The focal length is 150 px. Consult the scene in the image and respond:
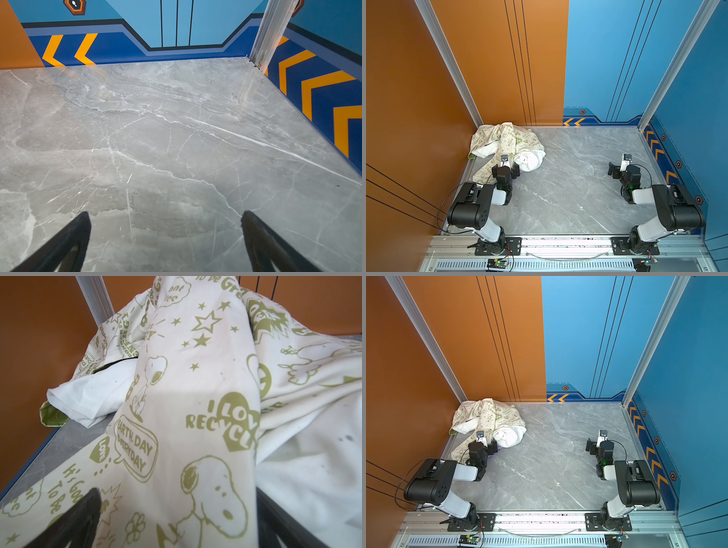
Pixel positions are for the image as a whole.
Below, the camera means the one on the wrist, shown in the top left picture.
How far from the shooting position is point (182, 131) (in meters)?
0.24

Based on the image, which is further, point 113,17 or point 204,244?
point 113,17

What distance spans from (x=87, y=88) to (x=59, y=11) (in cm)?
19.0

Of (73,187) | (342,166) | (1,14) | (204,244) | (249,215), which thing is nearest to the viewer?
(249,215)

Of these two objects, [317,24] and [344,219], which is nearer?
[344,219]

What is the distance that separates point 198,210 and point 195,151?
0.238 ft

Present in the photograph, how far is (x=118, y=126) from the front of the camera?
0.24 metres

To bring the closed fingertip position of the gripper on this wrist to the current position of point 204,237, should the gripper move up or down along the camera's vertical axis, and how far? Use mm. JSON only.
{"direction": "down", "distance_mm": 44}

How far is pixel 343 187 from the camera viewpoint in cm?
19.8

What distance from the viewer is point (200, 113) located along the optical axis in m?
0.27

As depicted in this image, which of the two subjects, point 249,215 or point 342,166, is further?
point 342,166

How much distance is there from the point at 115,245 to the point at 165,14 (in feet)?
1.39

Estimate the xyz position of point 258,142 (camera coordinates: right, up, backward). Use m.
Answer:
(0.110, -0.008, -0.233)

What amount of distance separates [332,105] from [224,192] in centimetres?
27.2

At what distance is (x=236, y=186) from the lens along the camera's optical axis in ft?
0.62

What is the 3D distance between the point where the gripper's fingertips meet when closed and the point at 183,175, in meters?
0.10

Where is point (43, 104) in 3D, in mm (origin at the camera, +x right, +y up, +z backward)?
(-256, 55, -258)

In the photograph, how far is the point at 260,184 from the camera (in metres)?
0.19

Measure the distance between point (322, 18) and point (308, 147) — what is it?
24.4cm

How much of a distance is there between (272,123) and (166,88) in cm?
19.5

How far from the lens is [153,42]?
390 mm

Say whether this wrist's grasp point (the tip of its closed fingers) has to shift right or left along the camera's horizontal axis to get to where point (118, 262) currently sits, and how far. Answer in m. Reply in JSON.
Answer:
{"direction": "left", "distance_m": 0.046}

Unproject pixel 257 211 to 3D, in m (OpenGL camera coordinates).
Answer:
(0.080, -0.074, -0.174)

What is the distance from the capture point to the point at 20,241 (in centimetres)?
13.6

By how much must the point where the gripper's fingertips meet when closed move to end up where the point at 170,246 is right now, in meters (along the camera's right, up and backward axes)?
(0.000, -0.050, -0.051)

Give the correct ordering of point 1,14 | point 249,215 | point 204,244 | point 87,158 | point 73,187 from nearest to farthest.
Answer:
point 249,215, point 204,244, point 73,187, point 87,158, point 1,14

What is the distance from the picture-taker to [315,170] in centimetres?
21.1
